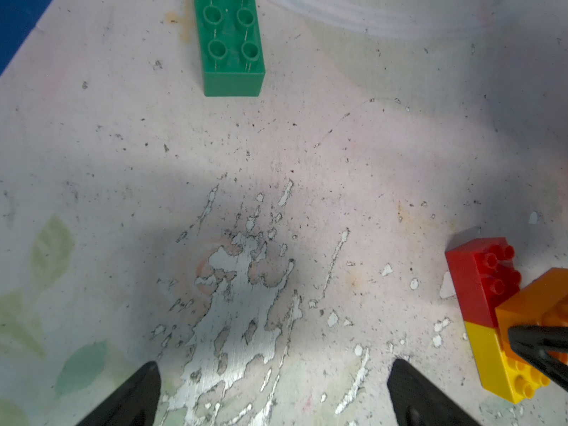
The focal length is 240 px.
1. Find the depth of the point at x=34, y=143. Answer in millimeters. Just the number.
113
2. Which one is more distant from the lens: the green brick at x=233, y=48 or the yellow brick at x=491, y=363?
yellow brick
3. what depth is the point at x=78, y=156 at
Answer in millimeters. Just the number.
117
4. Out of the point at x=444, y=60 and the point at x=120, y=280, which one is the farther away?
point at x=444, y=60
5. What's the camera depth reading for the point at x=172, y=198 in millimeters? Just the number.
126
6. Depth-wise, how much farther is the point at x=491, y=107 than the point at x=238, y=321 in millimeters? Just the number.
71
